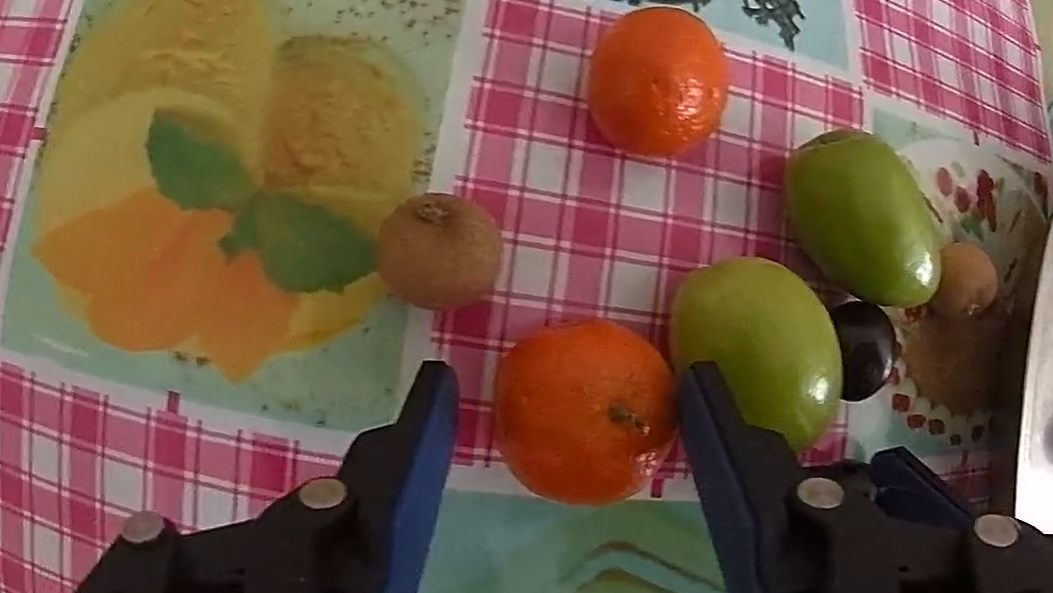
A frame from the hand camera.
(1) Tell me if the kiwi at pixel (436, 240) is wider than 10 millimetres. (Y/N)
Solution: Y.
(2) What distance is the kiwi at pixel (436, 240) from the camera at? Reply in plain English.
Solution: The camera sees the kiwi at pixel (436, 240) at a depth of 122 millimetres.
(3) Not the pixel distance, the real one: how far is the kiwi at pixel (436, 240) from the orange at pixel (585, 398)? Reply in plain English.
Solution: The orange at pixel (585, 398) lies at a distance from the kiwi at pixel (436, 240) of about 43 millimetres.
